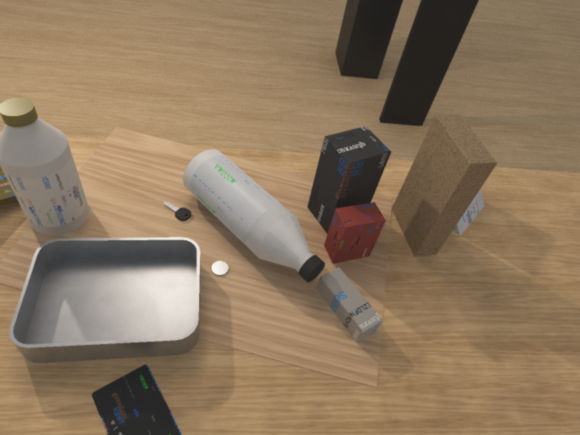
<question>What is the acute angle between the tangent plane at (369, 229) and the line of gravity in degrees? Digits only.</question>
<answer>0</answer>
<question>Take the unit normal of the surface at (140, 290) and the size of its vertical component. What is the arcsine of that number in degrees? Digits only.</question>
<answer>90</answer>
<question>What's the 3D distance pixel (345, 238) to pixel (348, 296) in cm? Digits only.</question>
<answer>7</answer>
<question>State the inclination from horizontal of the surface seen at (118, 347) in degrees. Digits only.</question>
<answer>90</answer>
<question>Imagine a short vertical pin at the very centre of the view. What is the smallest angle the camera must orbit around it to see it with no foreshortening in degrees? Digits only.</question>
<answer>48</answer>
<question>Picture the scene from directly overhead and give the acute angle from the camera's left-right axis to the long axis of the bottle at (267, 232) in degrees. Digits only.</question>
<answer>46</answer>
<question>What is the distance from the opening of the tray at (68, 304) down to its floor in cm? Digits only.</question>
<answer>3</answer>
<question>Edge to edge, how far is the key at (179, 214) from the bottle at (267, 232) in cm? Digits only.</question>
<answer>2</answer>
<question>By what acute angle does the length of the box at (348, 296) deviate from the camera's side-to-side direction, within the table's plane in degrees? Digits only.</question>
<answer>57</answer>
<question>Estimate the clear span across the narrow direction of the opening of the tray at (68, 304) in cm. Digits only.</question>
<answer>12</answer>
